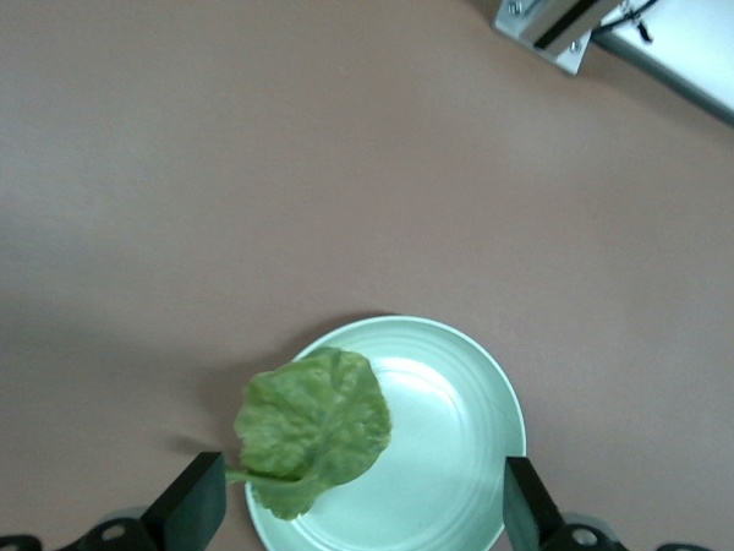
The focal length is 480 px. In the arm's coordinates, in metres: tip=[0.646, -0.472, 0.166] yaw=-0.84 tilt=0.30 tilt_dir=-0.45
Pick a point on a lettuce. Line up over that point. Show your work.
Lettuce: pixel (313, 423)
Where the gripper would land: (319, 404)
Gap right in the picture ≈ -0.004 m
Gap up in the picture ≈ -0.012 m
Picture right, in the arm's axes = (cos(yaw), sin(yaw)) = (cos(-0.84), sin(-0.84)) = (0.667, -0.745)
Picture up, in the arm's axes = (-sin(yaw), cos(yaw)) = (0.745, 0.667)
Move = gap right · picture right + gap up · picture up = -0.004 · (0.667, -0.745) + (-0.012) · (0.745, 0.667) = (-0.012, -0.005) m
Target = tip + move = (0.646, -0.472) + (-0.012, -0.005) = (0.634, -0.477) m
Distance to move = √((-0.012)² + (-0.005)²) = 0.013 m
Lined up already (within 0.02 m)? 0.013 < 0.02, so yes
